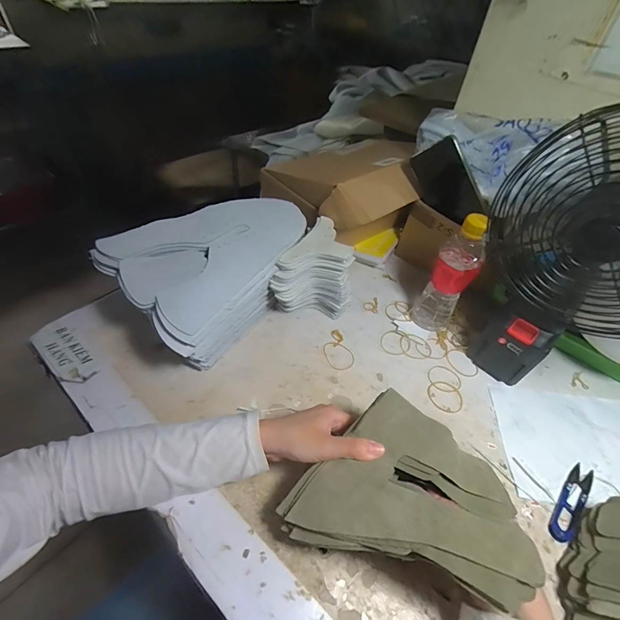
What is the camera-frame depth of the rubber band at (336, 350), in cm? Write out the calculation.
Edges: (330, 332), (350, 368)
Real span across the line of sight ≈ 5.9 cm
Span in the image = √((350 - 330)² + (368 - 332)²) = 41 px
Focal length ≈ 340 px
Distance = focal length × real span / span in the image = 340 × 5.9 / 41 = 48.9 cm
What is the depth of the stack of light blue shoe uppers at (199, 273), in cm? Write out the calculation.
Edges: (162, 342), (297, 207)
Real span across the line of sight ≈ 28.3 cm
Span in the image = √((297 - 162)² + (342 - 207)²) = 191 px
Distance = focal length × real span / span in the image = 340 × 28.3 / 191 = 50.4 cm
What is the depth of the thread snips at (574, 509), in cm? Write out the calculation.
Edges: (580, 463), (553, 539)
Real span across the line of sight ≈ 8.9 cm
Span in the image = √((580 - 553)² + (539 - 463)²) = 81 px
Distance = focal length × real span / span in the image = 340 × 8.9 / 81 = 37.4 cm
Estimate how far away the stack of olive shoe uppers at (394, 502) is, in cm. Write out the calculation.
Edges: (325, 461), (518, 615)
Real span across the line of sight ≈ 21.9 cm
Span in the image = √((518 - 325)² + (615 - 461)²) = 247 px
Distance = focal length × real span / span in the image = 340 × 21.9 / 247 = 30.1 cm
